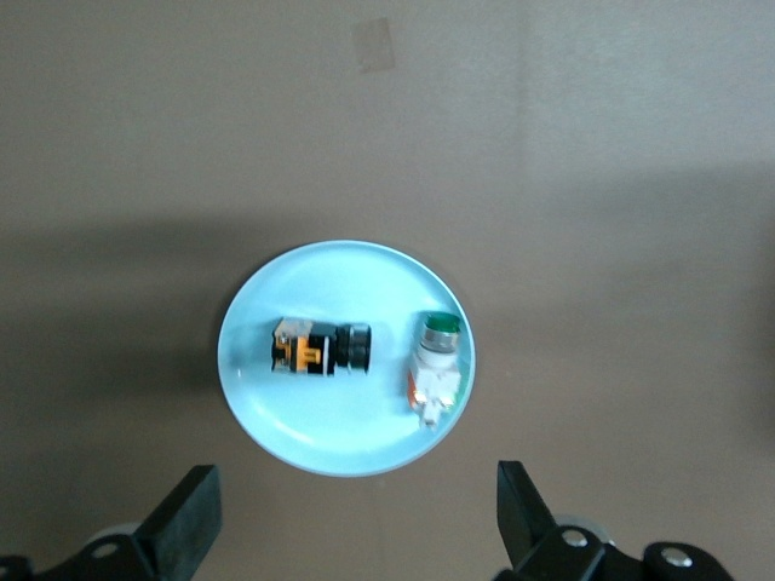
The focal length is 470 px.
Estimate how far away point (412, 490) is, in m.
0.393
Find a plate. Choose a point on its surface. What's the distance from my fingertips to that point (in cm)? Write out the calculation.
Where the fingertips would meet: at (362, 472), depth ~ 16.4 cm
Plate: at (345, 423), depth ~ 37.1 cm
Ahead = object depth - fingertip depth = 37.1 - 16.4 = 20.7 cm
Right of the fingertips ~ -2.6 cm
Down from the fingertips ~ 3.9 cm
Straight-line distance = sqrt(ahead**2 + right**2 + down**2) = sqrt(20.7**2 + (-2.6)**2 + 3.9**2) = 21.2 cm
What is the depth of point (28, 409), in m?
0.357
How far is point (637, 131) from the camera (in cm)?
31.6
